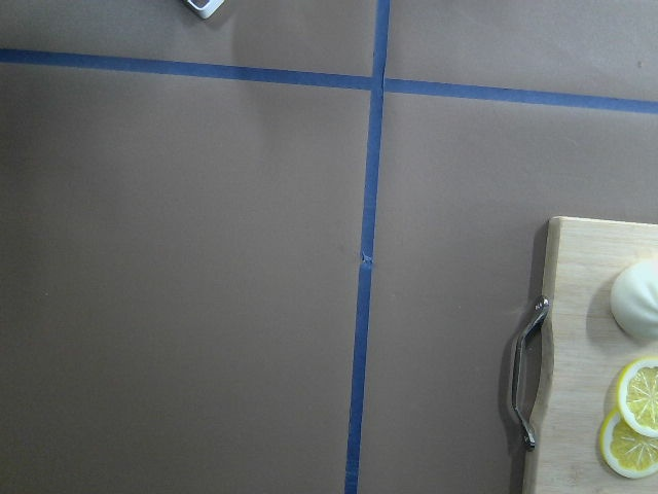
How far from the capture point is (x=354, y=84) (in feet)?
1.193

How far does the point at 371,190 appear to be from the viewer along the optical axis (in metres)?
0.366

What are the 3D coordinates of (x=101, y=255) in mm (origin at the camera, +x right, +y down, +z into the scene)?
(-170, 4, 357)

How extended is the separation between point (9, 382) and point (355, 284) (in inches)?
10.59

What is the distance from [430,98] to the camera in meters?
0.367

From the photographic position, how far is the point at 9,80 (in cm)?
35.0

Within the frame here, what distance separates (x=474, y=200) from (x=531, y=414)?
174 millimetres

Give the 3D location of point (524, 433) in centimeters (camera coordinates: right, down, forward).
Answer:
(15.1, 14.2, 36.8)

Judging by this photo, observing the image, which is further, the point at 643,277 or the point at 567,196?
the point at 567,196

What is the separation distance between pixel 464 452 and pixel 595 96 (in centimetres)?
29.7

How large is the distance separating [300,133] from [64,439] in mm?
292

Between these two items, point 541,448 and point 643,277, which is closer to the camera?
point 643,277

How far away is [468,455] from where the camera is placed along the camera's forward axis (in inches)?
14.76

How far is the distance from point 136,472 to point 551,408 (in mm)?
319

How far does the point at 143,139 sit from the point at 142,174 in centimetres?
2.6

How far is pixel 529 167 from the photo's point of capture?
1.220ft

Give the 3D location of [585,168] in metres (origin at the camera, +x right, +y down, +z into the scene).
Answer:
(0.200, -0.064, 0.374)

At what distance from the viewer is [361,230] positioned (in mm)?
367

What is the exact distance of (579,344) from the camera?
361 mm

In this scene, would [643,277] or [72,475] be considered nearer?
[643,277]

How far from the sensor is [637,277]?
33.9cm
